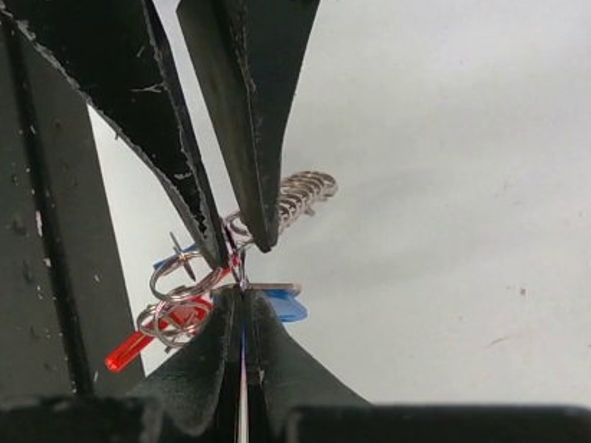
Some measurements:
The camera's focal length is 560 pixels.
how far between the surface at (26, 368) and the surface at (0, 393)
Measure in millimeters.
20 mm
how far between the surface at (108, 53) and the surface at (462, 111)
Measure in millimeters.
329 mm
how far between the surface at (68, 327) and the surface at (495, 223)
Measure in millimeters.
278 mm
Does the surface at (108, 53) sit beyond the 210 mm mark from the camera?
No
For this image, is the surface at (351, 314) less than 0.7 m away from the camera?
Yes
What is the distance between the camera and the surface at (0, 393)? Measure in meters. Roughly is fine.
0.31 m
